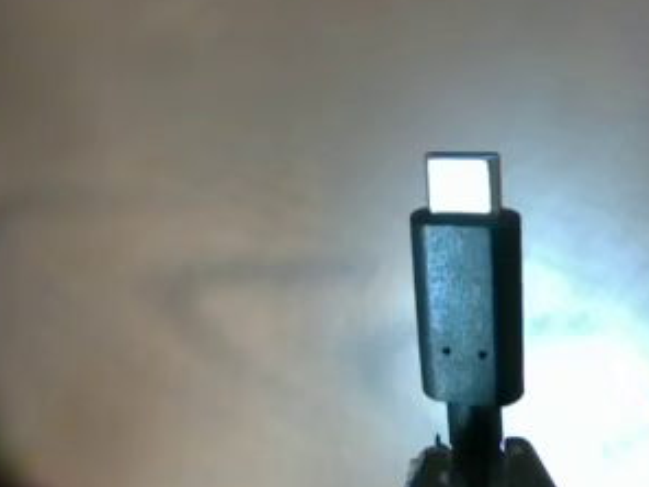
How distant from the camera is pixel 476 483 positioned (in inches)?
3.44

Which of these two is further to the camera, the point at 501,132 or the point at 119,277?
the point at 119,277

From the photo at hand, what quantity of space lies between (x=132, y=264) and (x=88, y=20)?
0.104 m

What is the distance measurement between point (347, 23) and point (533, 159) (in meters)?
0.080

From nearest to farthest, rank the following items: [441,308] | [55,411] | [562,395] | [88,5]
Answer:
[441,308]
[562,395]
[88,5]
[55,411]

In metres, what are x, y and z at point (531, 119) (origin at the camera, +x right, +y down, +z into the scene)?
(0.067, -0.040, 0.222)

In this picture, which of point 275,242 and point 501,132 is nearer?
point 501,132

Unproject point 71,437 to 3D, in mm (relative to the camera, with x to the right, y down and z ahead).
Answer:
(-127, 100, 395)

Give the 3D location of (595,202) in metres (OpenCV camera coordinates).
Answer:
(0.087, -0.013, 0.219)

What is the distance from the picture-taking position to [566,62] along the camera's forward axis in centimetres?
21.1

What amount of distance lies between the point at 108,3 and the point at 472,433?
10.24 inches

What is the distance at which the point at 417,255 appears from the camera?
0.302 feet

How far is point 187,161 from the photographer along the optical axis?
0.301 metres

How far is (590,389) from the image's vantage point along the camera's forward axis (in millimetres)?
238

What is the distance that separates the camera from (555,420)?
248 millimetres

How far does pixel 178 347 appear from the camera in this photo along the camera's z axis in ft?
1.101

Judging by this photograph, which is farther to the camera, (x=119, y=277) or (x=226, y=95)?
(x=119, y=277)

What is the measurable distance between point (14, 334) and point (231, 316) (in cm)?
14.1

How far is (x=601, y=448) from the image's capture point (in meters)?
0.242

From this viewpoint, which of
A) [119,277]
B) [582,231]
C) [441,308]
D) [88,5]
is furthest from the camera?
[119,277]

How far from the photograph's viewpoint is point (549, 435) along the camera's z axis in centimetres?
25.2

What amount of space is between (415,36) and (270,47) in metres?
0.058

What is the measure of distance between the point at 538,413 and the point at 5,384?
0.291m
